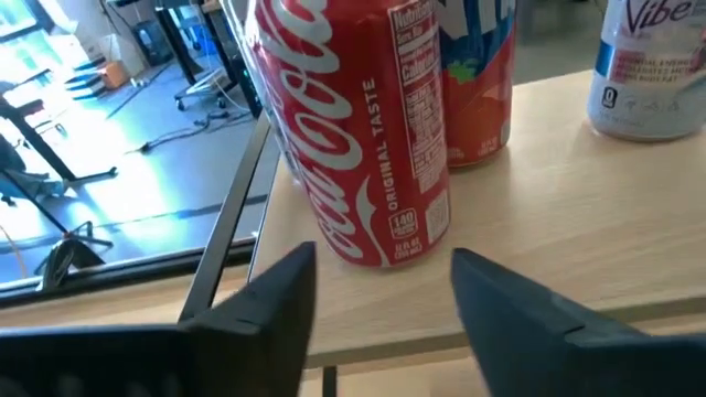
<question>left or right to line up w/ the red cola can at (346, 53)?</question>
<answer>Left</answer>
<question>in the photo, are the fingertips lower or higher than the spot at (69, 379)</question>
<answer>Higher</answer>
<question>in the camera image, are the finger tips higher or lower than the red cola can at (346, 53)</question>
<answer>Lower</answer>
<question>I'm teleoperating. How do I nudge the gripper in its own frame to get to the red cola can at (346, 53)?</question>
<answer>Left by 1.4 cm, then up by 5.9 cm, then forward by 1.3 cm</answer>
